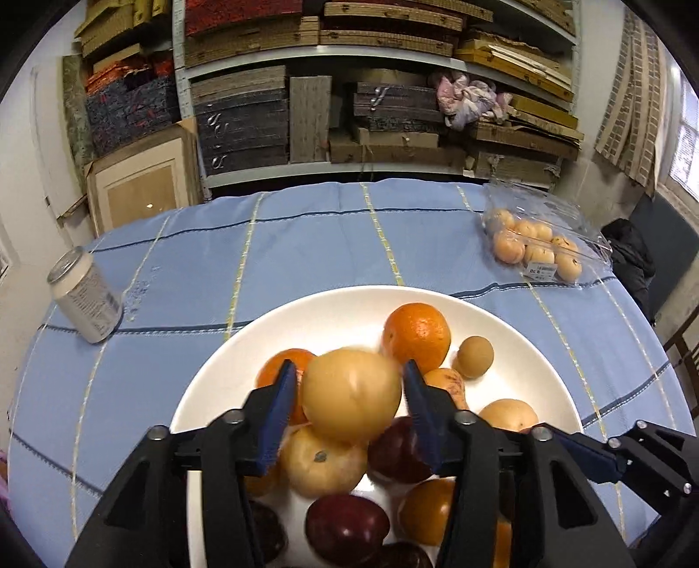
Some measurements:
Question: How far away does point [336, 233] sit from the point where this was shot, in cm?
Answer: 30.9

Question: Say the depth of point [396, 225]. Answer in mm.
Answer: 324

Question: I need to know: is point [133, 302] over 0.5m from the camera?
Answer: no

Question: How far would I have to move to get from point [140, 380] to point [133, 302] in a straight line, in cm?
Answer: 11.0

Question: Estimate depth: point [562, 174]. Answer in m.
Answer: 1.110

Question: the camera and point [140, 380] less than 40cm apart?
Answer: yes

